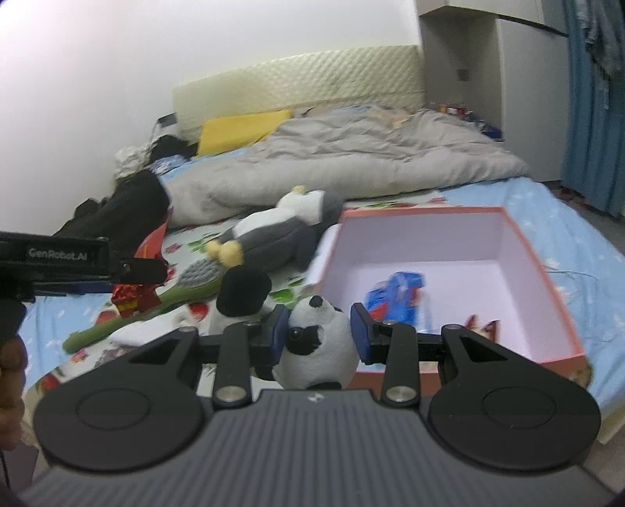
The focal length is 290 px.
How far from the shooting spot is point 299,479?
0.034m

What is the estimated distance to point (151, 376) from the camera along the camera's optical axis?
0.056 m

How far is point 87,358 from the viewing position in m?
0.415

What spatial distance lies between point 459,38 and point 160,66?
2.270m

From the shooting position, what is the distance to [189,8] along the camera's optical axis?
4.831ft

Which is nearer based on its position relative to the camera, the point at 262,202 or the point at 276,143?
the point at 262,202

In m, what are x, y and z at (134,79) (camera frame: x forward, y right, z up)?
(1.689, -1.461, 1.291)

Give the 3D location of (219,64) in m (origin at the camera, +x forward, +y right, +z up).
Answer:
(1.739, -0.719, 1.292)

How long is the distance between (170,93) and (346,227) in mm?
2077

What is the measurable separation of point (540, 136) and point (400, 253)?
6.365 ft

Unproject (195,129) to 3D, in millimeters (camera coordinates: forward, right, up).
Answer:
(1888, -905, 828)

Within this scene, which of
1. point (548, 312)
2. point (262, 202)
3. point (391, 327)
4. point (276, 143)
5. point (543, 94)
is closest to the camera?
point (391, 327)

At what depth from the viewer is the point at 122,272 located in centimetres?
14.2

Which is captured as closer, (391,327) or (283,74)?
(391,327)

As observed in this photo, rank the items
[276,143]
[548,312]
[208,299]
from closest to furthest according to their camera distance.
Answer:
[548,312], [208,299], [276,143]

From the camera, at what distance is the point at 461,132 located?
1034 millimetres

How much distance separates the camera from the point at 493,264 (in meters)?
0.484

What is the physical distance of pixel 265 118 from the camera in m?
1.794

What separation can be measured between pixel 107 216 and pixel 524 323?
3.164 feet

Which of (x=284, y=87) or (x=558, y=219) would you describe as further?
(x=284, y=87)

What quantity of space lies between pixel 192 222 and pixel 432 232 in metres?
0.688

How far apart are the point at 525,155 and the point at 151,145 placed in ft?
8.919

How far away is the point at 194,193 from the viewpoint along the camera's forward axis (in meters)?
0.875
